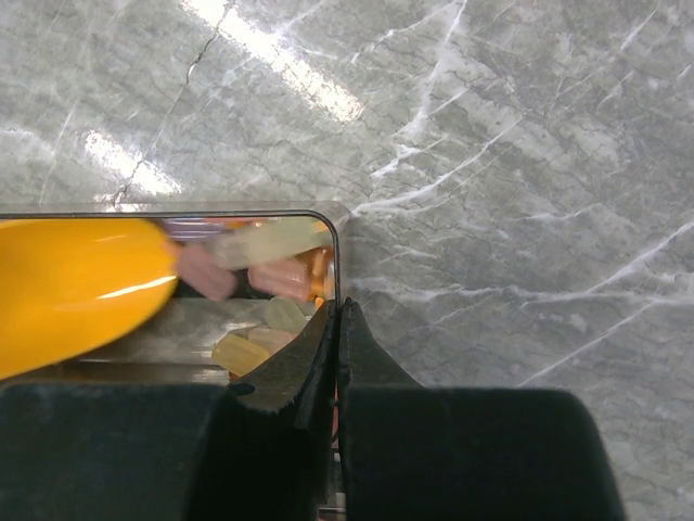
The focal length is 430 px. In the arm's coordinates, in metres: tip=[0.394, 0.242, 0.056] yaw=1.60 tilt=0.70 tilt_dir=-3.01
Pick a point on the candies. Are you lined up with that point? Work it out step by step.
Candies: pixel (280, 276)
Spot straight below the gripper: (353, 283)
Offset right in the image: about -0.030 m
Offset up in the image: about 0.005 m
Image right, in the arm's axes = (cos(yaw), sin(yaw)) = (cos(1.60), sin(1.60)) = (-0.029, 1.000)
Image up, in the arm's axes = (-sin(yaw), cos(yaw)) = (-1.000, -0.029)
Move = offset right * image right + offset up * image up = -0.030 * (-0.029, 1.000) + 0.005 * (-1.000, -0.029) = (-0.004, -0.030) m
Target = tip + move = (0.394, 0.242) + (-0.004, -0.030) = (0.390, 0.212) m
Distance to move = sqrt((-0.004)^2 + (-0.030)^2) = 0.030 m
Lined up (within 0.02 m)? 0.030 >= 0.02, so no
